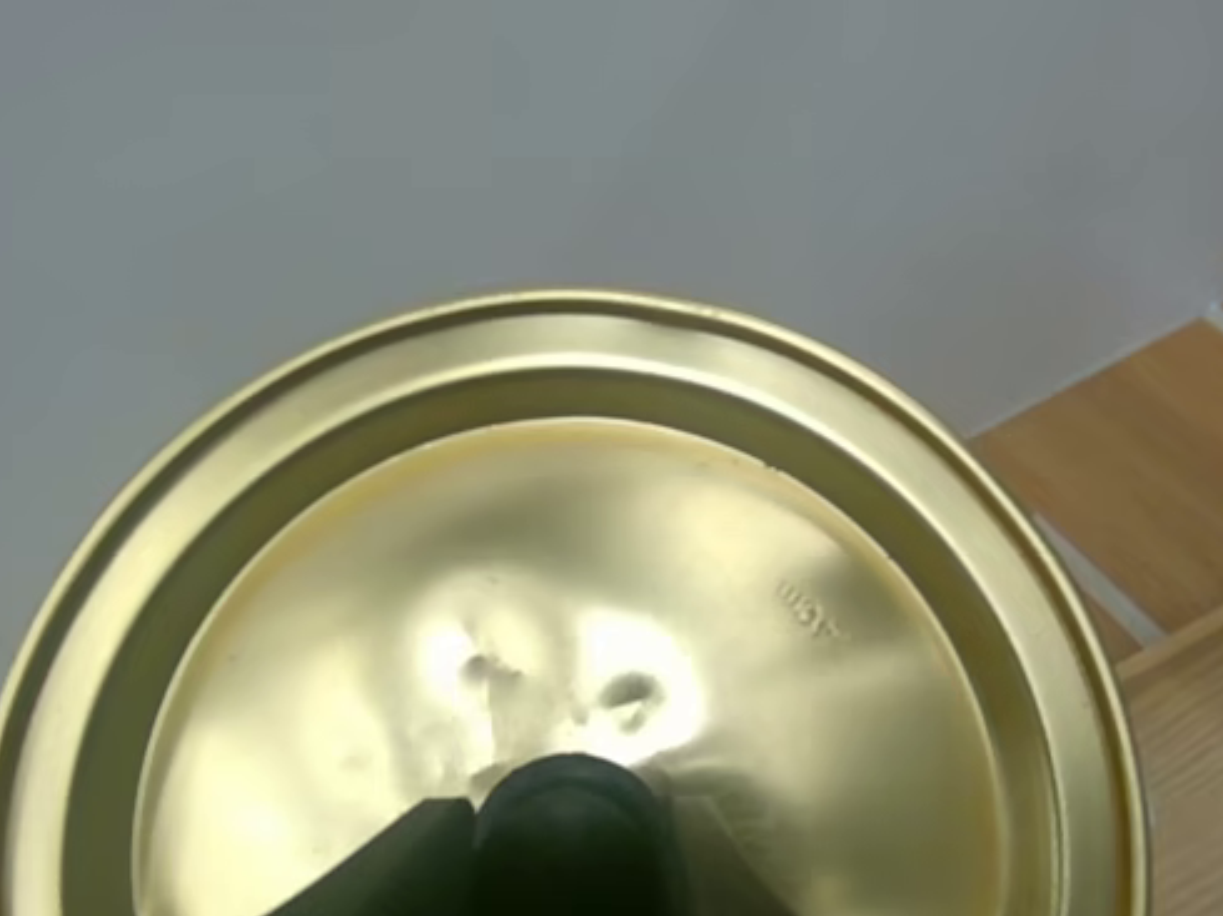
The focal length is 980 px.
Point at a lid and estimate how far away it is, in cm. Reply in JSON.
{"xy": [637, 532], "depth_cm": 14.7}
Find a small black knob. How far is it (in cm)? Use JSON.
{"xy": [565, 839], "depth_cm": 11.7}
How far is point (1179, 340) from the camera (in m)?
0.507
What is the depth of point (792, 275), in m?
0.368
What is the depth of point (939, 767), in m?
0.142
